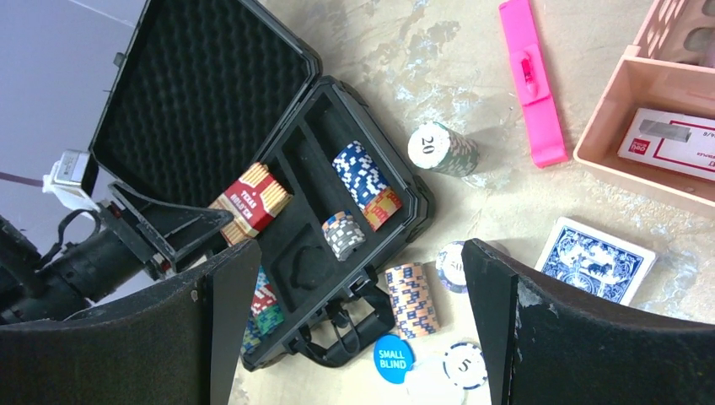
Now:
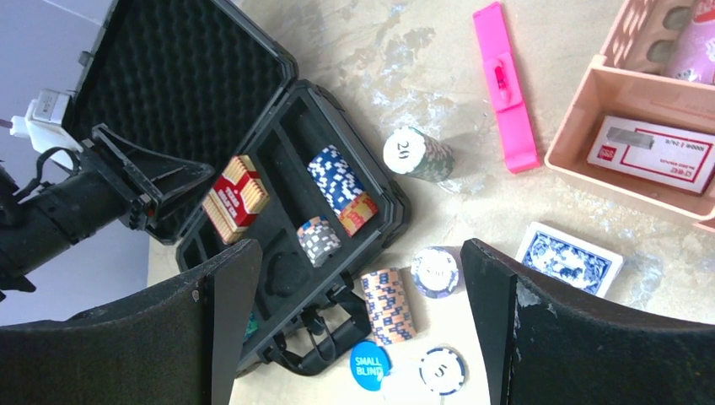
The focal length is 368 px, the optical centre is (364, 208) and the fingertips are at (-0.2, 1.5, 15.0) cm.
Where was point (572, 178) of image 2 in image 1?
[602, 172]
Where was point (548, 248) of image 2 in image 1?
[576, 244]
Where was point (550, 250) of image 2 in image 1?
[577, 245]
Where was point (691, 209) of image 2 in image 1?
out of view
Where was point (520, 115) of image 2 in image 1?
[548, 108]
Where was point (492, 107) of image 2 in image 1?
[519, 100]
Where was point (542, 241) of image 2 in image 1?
[570, 237]
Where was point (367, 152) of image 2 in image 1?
[391, 147]
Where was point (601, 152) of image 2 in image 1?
[633, 145]
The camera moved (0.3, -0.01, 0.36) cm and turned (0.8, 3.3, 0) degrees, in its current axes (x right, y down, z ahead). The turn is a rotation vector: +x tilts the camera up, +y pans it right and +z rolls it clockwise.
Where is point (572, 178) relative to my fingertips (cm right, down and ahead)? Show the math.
In image 1: (602, 172)
Lens distortion: small
Corrected for the turn = (602, 172) rotated by (-0.8, -3.3, 0) degrees = (573, 178)
Disparity in x = 573 - 572 = 1 px, too small to triangulate
Depth by eye ≈ 22.1 cm
Right of the camera ≈ 12.7 cm
Down from the camera ≈ -1.8 cm
From the fingertips = (right, down, depth) - fingertips = (12.7, -1.8, 22.1) - (-0.2, 1.5, 15.0) = (12.9, -3.3, 7.1) cm
Would closing now pinch that exact spot? no
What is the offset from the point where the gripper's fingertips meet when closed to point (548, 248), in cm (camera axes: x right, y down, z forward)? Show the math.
In image 1: (576, 244)
Lens distortion: small
Corrected for the turn = (576, 244) rotated by (-0.8, -3.3, 0) degrees = (549, 248)
Disparity in x = 549 - 548 = 1 px, too small to triangulate
Depth by eye ≈ 28.1 cm
Right of the camera ≈ 14.2 cm
Down from the camera ≈ 3.1 cm
From the fingertips = (right, down, depth) - fingertips = (14.2, 3.1, 28.1) - (-0.2, 1.5, 15.0) = (14.4, 1.6, 13.1) cm
Would closing now pinch that exact spot? no
